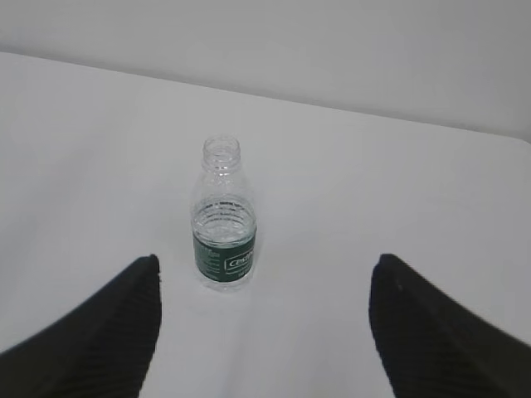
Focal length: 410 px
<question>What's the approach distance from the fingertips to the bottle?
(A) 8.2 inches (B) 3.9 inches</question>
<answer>A</answer>
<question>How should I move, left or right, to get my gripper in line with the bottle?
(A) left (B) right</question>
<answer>A</answer>
